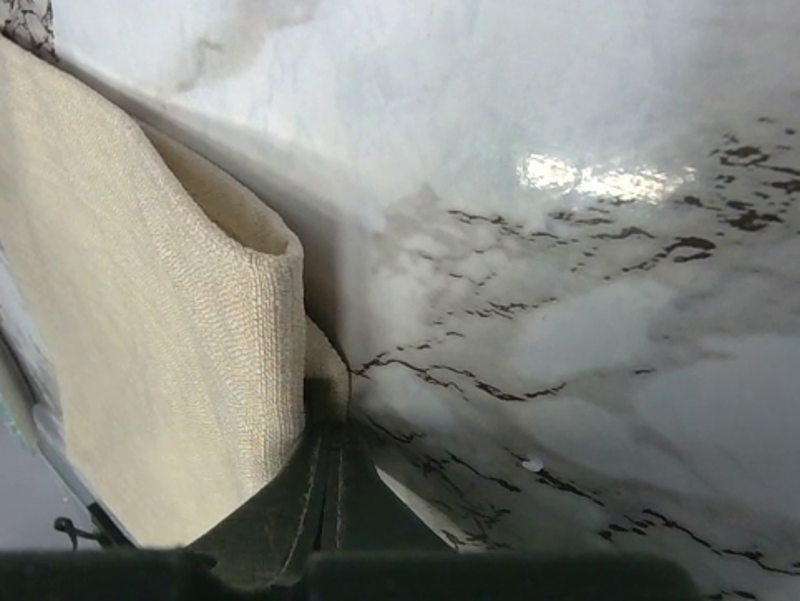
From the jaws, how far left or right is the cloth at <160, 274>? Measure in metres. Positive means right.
-0.051
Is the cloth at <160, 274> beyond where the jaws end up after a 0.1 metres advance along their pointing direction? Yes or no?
no
